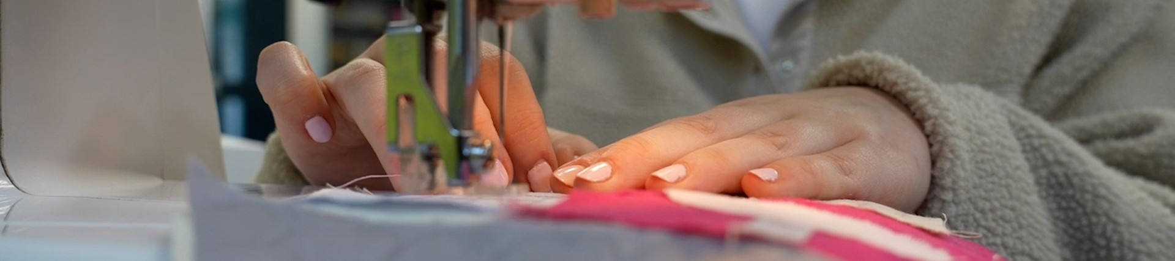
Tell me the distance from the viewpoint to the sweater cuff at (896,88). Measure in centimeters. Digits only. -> 59.5
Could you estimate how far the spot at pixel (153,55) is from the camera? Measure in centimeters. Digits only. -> 59.2
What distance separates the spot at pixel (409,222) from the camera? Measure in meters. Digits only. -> 0.345
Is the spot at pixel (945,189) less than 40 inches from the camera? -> Yes.
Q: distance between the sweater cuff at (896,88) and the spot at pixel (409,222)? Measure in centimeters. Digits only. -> 31.7
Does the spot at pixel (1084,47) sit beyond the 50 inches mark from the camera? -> No.
